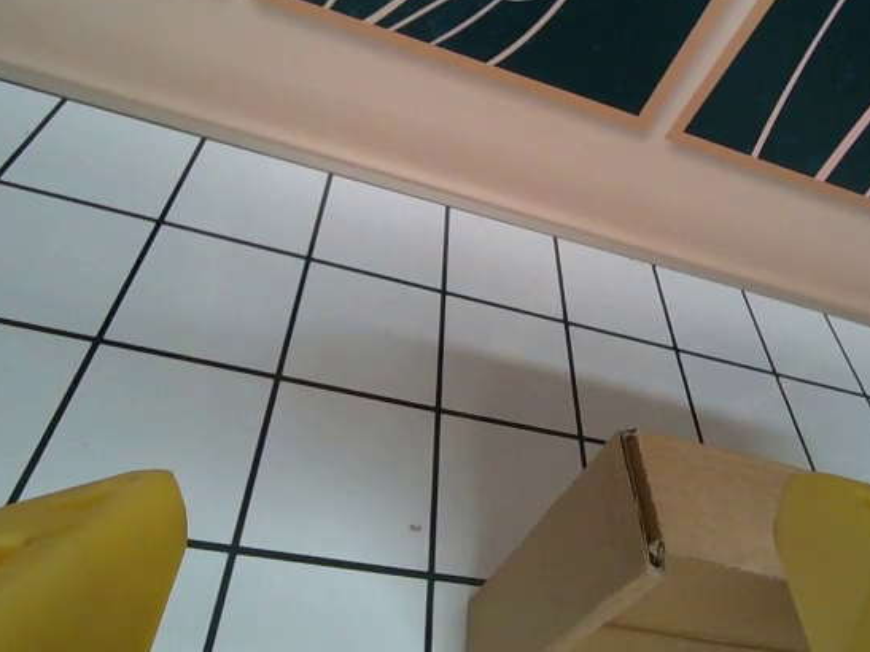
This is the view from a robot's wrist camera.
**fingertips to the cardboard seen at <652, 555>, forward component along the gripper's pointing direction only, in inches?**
2.7 in

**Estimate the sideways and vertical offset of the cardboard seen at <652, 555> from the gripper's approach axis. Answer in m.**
0.055 m to the right and 0.094 m down

